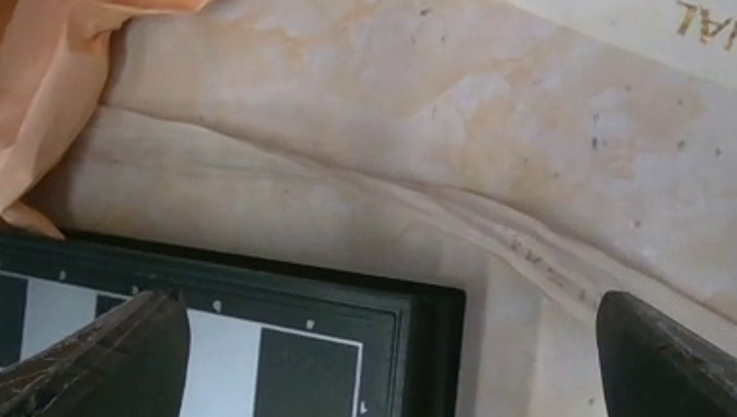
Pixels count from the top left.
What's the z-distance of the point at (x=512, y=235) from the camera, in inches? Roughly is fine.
10 in
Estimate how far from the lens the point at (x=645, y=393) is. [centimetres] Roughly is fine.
12 cm
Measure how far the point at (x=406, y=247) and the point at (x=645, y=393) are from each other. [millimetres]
156 mm
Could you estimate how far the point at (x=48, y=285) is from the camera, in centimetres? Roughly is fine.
30 cm
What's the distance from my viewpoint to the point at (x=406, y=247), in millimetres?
273 mm
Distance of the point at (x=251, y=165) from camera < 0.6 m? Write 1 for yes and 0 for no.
1
